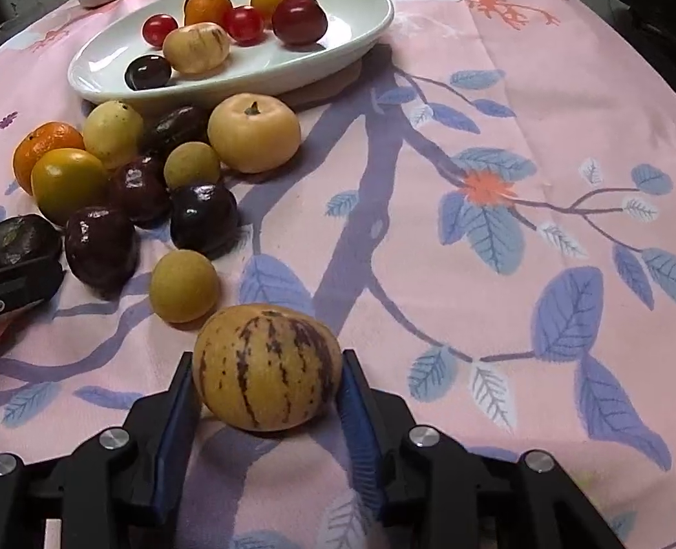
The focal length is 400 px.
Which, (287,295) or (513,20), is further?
(513,20)

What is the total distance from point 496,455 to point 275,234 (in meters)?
0.12

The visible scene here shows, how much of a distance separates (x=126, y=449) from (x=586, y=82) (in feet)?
1.08

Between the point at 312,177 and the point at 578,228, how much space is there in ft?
0.41

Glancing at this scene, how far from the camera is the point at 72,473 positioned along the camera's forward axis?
0.06m

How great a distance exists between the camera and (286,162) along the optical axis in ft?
0.62

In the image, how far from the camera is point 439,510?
0.193ft

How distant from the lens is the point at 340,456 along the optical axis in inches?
4.07

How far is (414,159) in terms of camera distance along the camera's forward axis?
187 mm

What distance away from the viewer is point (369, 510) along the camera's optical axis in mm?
88

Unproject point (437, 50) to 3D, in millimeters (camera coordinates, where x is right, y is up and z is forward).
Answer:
(81, 165, 259)

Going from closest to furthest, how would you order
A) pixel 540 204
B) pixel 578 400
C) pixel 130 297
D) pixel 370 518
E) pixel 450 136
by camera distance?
1. pixel 370 518
2. pixel 578 400
3. pixel 130 297
4. pixel 540 204
5. pixel 450 136

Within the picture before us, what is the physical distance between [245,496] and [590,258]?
155mm

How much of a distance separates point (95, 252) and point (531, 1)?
47.5 cm

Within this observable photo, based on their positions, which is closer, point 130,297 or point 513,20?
point 130,297

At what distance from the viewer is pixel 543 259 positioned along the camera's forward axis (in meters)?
0.15

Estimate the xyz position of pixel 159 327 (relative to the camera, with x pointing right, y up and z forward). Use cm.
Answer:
(-6.5, -2.0, 13.5)

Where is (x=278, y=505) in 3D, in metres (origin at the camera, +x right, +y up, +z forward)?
(-0.013, -0.058, 0.087)

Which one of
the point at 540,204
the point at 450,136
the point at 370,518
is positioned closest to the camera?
the point at 370,518

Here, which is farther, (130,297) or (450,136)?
(450,136)

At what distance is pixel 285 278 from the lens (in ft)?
0.50

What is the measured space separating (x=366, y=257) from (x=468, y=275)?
4.0 centimetres

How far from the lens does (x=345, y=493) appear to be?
9.2cm
